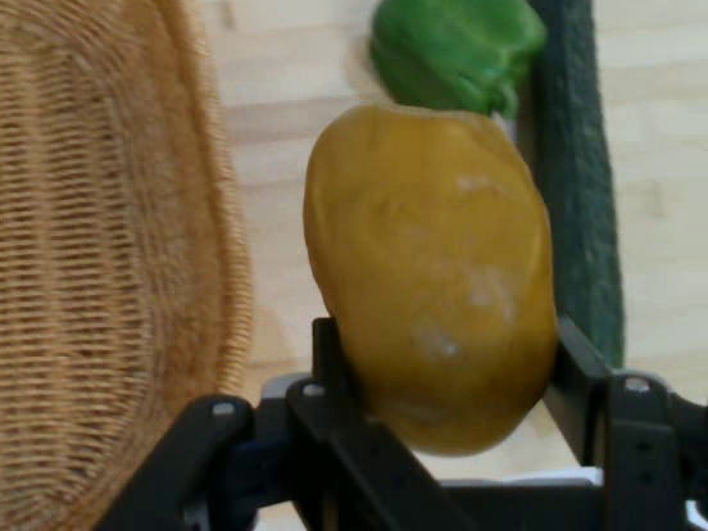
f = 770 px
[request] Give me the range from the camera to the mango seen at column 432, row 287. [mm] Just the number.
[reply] 150
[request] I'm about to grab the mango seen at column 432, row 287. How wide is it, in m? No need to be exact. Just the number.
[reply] 0.05
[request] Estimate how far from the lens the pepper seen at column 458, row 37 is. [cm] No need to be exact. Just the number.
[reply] 38
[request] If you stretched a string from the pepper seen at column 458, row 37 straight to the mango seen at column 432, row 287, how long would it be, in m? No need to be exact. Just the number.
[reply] 0.25
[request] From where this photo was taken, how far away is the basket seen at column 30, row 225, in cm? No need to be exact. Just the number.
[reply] 38
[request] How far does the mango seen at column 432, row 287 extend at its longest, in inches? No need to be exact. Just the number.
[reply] 3
